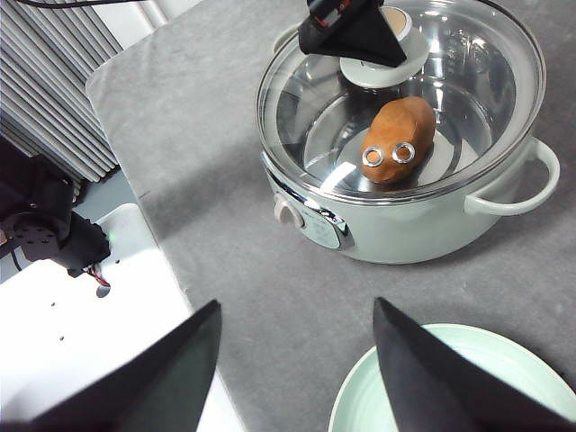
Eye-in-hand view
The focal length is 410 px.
<question>What's the camera's distance to the oval orange-brown potato? Answer in metres.</question>
<answer>Approx. 0.366 metres</answer>
